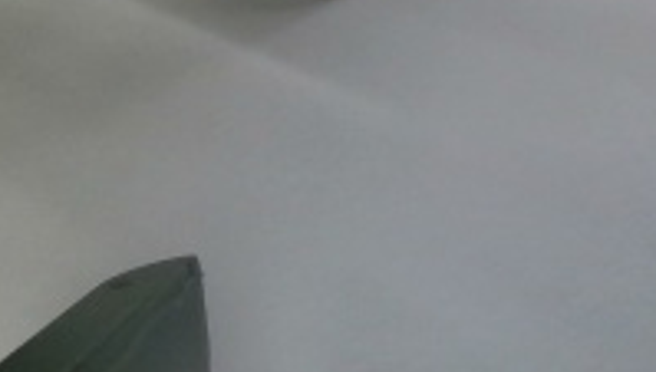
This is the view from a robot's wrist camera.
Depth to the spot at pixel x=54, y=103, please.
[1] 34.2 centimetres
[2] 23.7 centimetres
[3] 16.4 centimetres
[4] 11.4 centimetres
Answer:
2
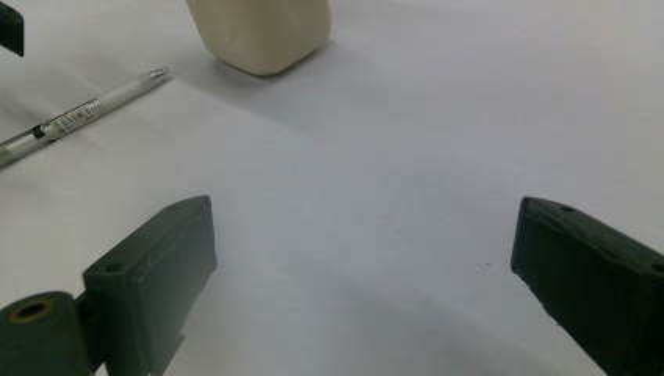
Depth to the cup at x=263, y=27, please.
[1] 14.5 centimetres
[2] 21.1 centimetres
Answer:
2
